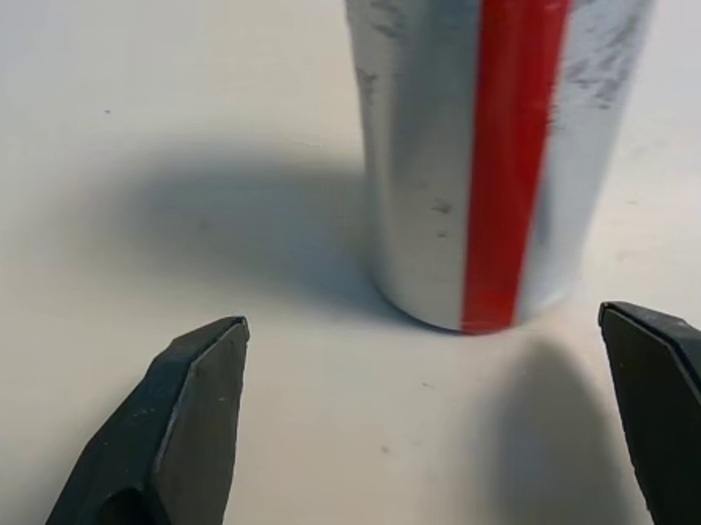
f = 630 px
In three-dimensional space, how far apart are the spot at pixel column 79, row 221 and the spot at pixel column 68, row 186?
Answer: 16 millimetres
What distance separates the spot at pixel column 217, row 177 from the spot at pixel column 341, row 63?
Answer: 61 millimetres
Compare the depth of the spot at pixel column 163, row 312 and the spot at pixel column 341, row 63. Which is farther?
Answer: The spot at pixel column 341, row 63
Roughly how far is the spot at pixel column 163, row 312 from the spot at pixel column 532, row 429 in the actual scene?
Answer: 93 millimetres
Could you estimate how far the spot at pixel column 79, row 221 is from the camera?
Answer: 181 millimetres
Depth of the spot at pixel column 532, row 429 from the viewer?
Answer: 127 millimetres
